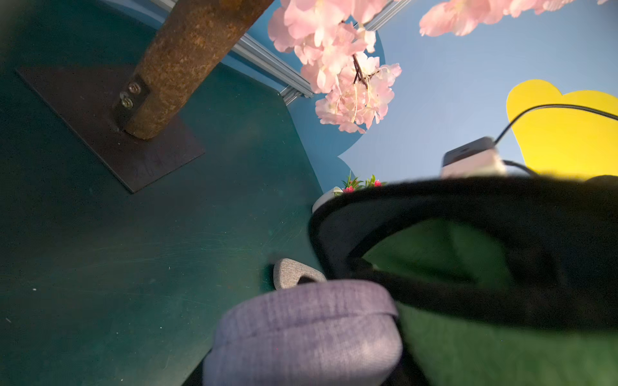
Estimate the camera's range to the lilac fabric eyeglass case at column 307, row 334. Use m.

0.061 meters

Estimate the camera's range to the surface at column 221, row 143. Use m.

0.389 meters

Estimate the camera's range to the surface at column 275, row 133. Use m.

0.555 meters

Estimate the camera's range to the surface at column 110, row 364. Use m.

0.190 meters

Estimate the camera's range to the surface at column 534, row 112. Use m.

0.501 meters

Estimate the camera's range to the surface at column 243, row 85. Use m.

0.509 meters

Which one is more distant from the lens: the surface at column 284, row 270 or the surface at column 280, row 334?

the surface at column 284, row 270

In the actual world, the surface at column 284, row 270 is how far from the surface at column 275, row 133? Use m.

0.336 meters

